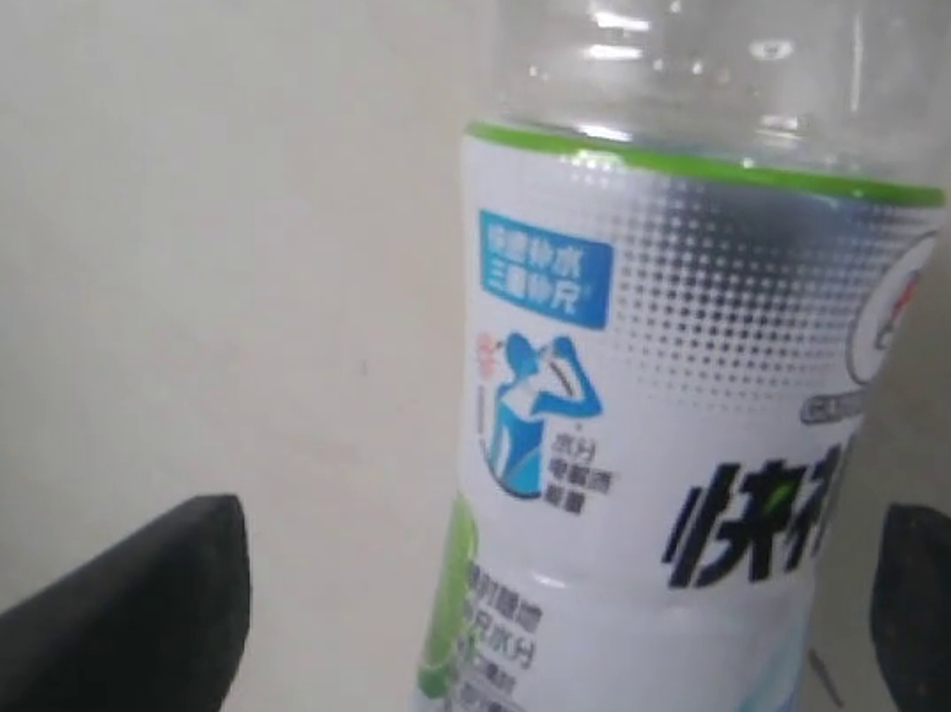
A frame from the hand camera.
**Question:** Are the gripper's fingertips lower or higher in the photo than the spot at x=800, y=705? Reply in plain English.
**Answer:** In the photo, the gripper's fingertips appear higher than the spot at x=800, y=705.

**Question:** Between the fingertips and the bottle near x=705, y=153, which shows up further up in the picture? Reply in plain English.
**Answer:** In the picture, the bottle near x=705, y=153 appears further up.

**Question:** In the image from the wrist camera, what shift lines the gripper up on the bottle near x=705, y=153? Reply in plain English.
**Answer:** Adjust 0.015 m to the right and 0.056 m up.

